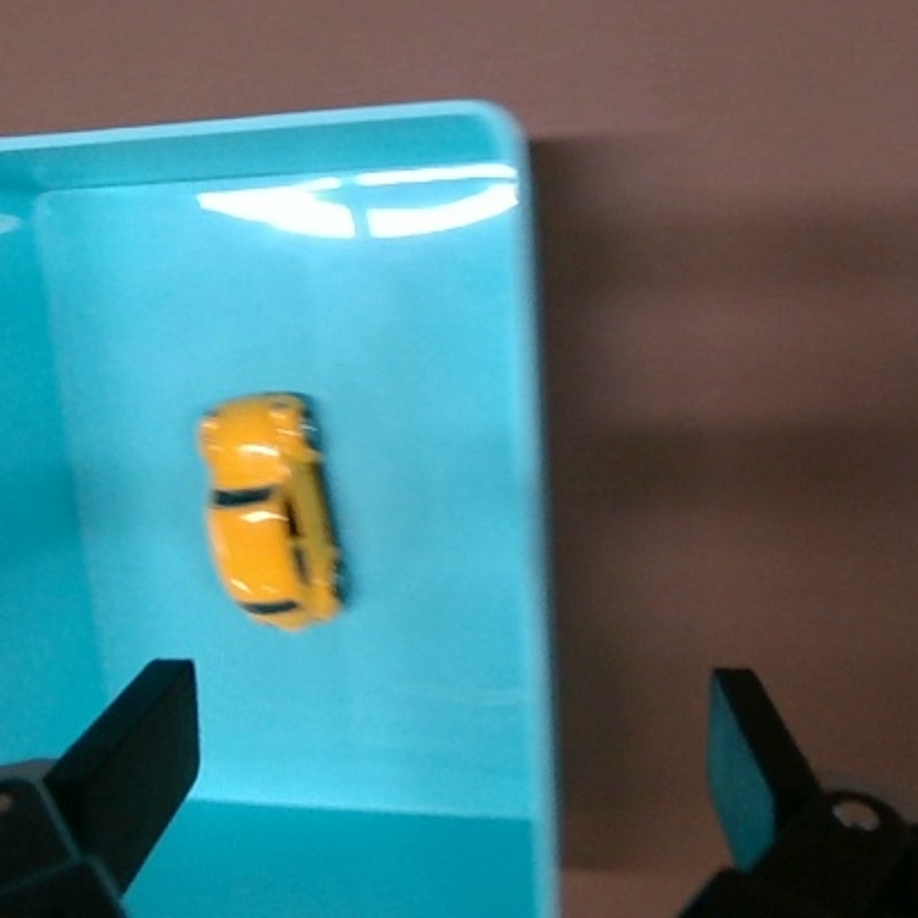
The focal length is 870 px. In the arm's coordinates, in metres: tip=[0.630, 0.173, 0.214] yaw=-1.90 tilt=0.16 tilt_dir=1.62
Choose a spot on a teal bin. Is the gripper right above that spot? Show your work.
Teal bin: pixel (46, 301)
Going straight down, the gripper lands at: (533, 528)
Gap right in the picture: about -0.235 m
Gap up in the picture: about 0.072 m
Picture right, in the arm's axes = (cos(yaw), sin(yaw)) = (cos(-1.90), sin(-1.90)) = (-0.323, -0.946)
Picture up, in the arm's axes = (-sin(yaw), cos(yaw)) = (0.946, -0.323)
Move = gap right * picture right + gap up * picture up = -0.235 * (-0.323, -0.946) + 0.072 * (0.946, -0.323) = (0.144, 0.199) m
Goal = tip + move = (0.630, 0.173) + (0.144, 0.199) = (0.774, 0.372) m
Distance to move = sqrt(0.144^2 + 0.199^2) = 0.246 m
Lined up (within 0.02 m)? 0.246 >= 0.02, so no
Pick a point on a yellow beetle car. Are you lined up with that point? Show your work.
Yellow beetle car: pixel (270, 526)
Going straight down, the gripper lands at: (533, 528)
Gap right in the picture: about -0.117 m
Gap up in the picture: about -0.021 m
Picture right, in the arm's axes = (cos(yaw), sin(yaw)) = (cos(-1.90), sin(-1.90)) = (-0.323, -0.946)
Picture up, in the arm's axes = (-sin(yaw), cos(yaw)) = (0.946, -0.323)
Move = gap right * picture right + gap up * picture up = -0.117 * (-0.323, -0.946) + (-0.021) * (0.946, -0.323) = (0.018, 0.117) m
Goal = tip + move = (0.630, 0.173) + (0.018, 0.117) = (0.648, 0.290) m
Distance to move = sqrt(0.018^2 + 0.117^2) = 0.118 m
Lined up (within 0.02 m)? 0.118 >= 0.02, so no
